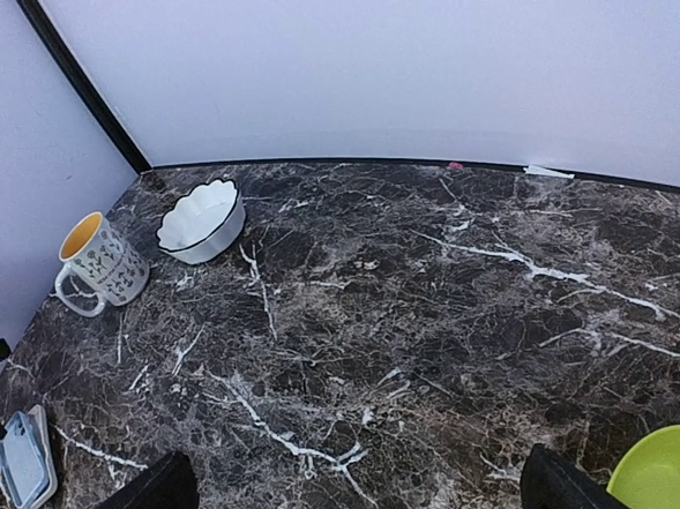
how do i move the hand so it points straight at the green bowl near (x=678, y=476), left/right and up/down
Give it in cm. Right by 23.0 cm, down by 12.6 cm.
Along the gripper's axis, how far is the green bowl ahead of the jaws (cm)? Approximately 5.4 cm.
